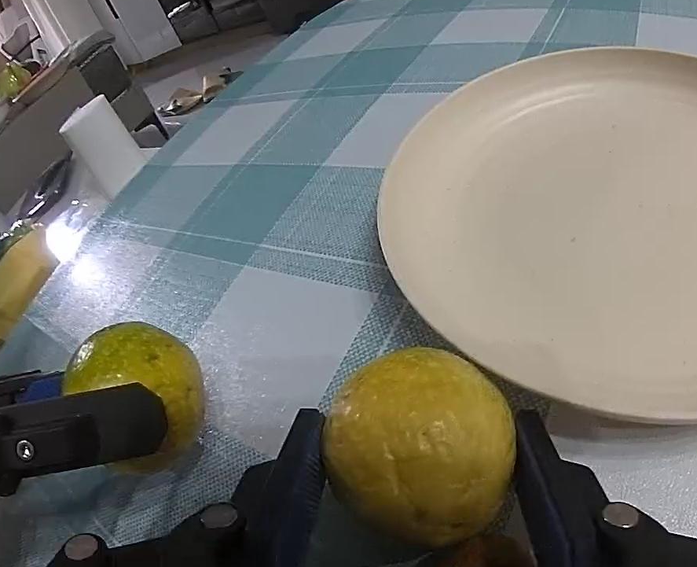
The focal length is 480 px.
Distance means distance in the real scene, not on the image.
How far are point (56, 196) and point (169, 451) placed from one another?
778mm

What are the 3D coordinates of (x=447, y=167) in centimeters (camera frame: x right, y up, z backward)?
(4.3, 5.2, -20.7)

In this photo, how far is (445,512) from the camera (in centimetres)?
9.4

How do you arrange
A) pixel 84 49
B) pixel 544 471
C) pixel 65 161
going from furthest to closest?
pixel 84 49 > pixel 65 161 > pixel 544 471

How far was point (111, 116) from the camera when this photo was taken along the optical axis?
0.562m

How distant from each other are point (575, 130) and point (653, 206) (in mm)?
59

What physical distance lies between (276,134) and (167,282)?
0.446 ft

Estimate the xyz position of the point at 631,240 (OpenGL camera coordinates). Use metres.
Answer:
(0.109, 0.018, -0.164)

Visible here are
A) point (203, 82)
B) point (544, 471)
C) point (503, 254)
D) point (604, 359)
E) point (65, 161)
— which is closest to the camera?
point (544, 471)

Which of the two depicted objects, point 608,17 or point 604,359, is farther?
point 608,17

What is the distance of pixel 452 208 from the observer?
19.5 centimetres

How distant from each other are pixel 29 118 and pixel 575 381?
1280 mm

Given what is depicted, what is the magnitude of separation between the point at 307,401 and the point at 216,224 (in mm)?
145

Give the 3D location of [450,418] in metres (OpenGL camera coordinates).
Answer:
(0.021, -0.029, -0.098)

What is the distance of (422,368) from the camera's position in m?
0.108

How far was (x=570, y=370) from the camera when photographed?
5.32 inches

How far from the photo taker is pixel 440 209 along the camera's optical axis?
19.4 cm

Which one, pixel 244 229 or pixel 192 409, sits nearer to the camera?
pixel 192 409

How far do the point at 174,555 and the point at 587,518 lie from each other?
7.3 cm

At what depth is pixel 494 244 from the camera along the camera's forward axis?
0.180 meters

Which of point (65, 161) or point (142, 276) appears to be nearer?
point (142, 276)

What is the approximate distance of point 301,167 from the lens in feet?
0.959

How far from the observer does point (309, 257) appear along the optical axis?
23.5cm
